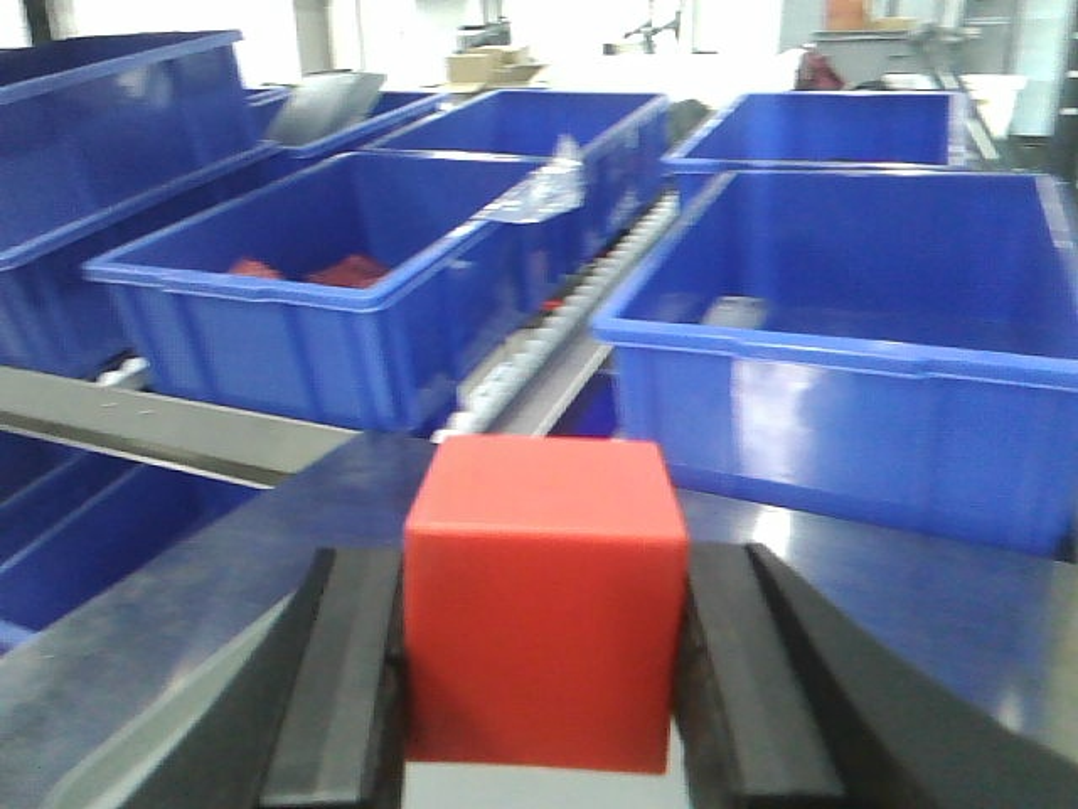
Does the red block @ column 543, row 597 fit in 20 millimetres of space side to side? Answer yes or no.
No
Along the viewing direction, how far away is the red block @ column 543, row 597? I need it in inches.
4.0 inches
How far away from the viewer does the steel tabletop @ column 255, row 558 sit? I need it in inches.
23.7 inches
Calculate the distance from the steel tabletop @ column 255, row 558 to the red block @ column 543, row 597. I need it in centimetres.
55.1 centimetres
